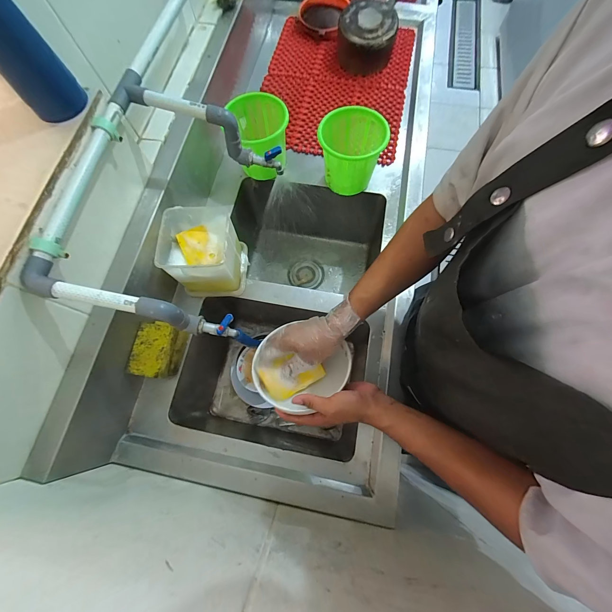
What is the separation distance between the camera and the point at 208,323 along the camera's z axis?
476mm

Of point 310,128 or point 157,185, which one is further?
point 310,128

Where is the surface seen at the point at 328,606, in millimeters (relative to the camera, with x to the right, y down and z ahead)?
(24, 309, 294)

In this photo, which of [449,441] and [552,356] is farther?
[449,441]

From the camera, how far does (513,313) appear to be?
232 mm

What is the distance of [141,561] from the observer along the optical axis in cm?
30.3

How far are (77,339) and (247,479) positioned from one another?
404 millimetres

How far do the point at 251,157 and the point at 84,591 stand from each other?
2.102 ft

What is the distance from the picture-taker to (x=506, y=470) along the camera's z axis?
342mm

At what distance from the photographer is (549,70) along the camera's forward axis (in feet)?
0.71

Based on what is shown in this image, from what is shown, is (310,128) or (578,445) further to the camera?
(310,128)

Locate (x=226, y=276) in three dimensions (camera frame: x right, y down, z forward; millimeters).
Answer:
(-166, -62, 597)

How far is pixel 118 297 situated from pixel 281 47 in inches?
42.44

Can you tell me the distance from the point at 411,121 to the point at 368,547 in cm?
104.2

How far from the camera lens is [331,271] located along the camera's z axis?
3.282ft

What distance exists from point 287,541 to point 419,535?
0.27 m

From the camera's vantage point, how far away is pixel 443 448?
1.240ft

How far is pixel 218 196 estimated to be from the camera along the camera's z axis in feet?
2.60

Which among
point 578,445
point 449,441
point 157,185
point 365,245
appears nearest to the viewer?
point 578,445

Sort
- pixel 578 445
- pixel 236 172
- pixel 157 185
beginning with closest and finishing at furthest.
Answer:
pixel 578 445
pixel 157 185
pixel 236 172

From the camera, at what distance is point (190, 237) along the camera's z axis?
0.62m

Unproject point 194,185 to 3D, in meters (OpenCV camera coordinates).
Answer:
(-0.289, -0.312, 0.742)

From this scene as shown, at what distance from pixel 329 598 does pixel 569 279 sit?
0.38 metres
